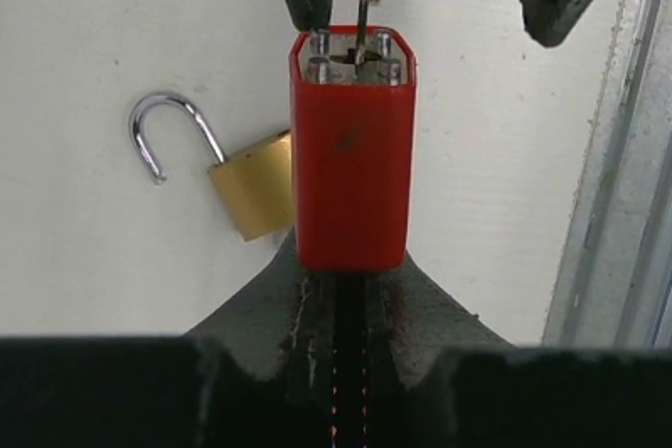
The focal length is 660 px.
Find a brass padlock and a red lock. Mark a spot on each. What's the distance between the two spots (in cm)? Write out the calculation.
Brass padlock: pixel (251, 181), depth ≈ 30.6 cm
Red lock: pixel (352, 110), depth ≈ 9.3 cm
Difference across the image ≈ 5.1 cm
Depth difference = 30.6 − 9.3 = 21.3 cm
Straight-line distance = √(difference across the image² + depth difference²) = √(5.1² + 21.3²) = 21.9 cm
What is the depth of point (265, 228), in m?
0.312
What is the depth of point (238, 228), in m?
0.313
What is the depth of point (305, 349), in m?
0.074
